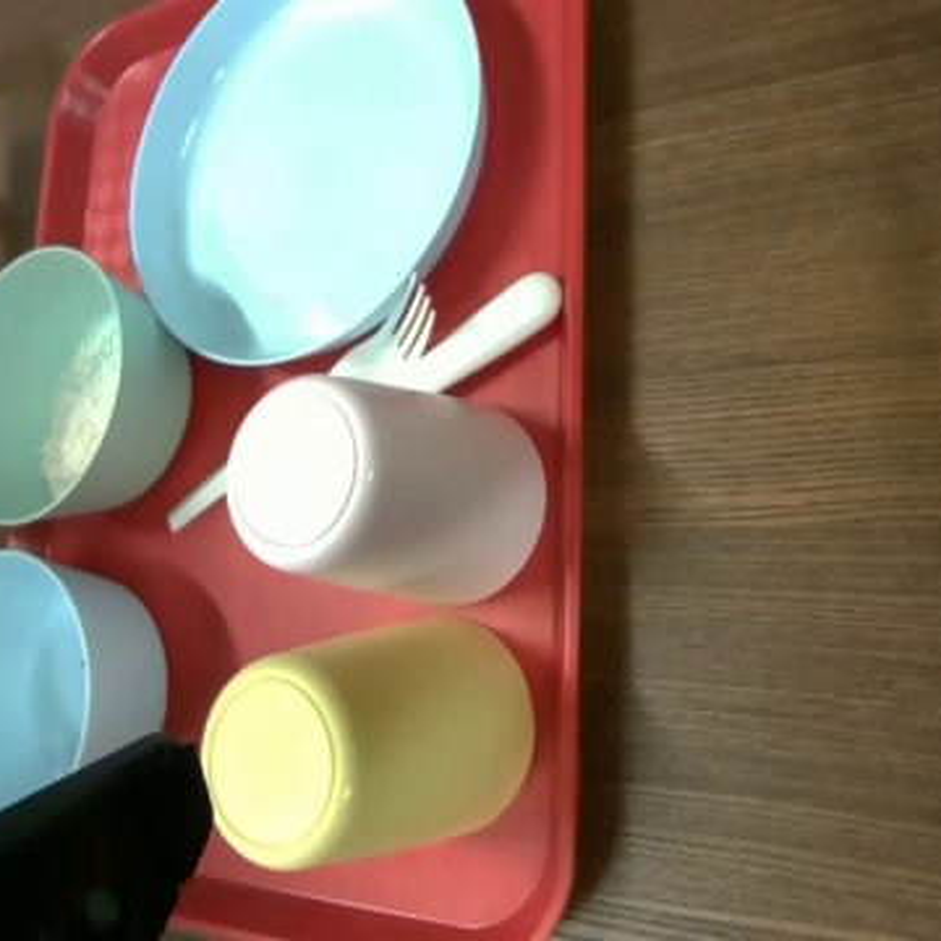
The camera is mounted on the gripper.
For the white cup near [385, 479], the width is 61 millimetres.
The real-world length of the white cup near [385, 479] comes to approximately 102 millimetres.
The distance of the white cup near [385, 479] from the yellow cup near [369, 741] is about 69 millimetres.
